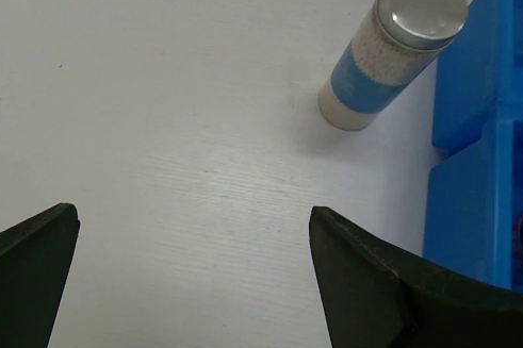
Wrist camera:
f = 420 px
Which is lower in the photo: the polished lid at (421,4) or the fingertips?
the fingertips

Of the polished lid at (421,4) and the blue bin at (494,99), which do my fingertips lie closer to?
the polished lid

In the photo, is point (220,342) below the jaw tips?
yes

